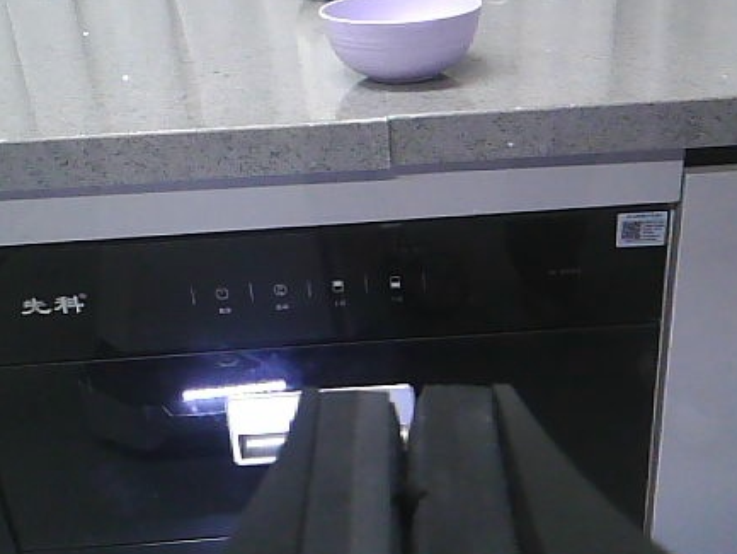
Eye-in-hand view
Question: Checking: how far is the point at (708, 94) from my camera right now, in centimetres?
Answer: Somewhere near 60.6 centimetres.

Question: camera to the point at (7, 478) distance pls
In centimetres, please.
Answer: That's 79.1 centimetres.

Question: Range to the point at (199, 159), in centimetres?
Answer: It's 62.7 centimetres away.

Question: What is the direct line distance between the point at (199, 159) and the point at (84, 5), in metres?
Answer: ~0.614 metres

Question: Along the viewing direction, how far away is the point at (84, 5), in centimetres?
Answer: 111.7 centimetres, roughly.

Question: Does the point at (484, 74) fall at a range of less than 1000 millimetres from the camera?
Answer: yes

